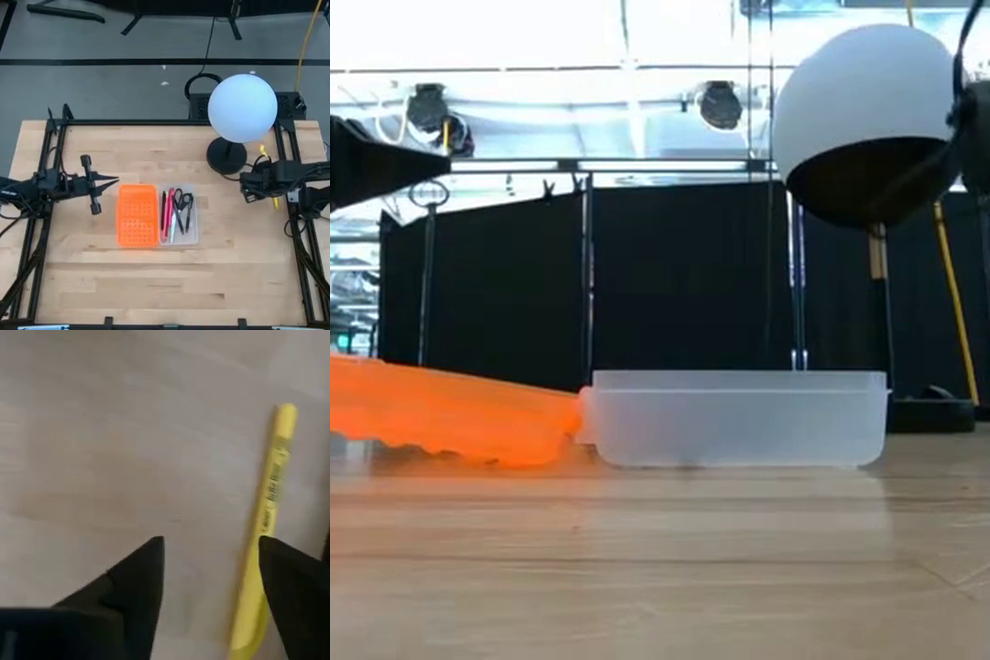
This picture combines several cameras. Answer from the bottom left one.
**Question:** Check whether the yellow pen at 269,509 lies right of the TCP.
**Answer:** yep

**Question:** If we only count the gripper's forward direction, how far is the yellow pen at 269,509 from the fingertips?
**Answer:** around 2.2 inches

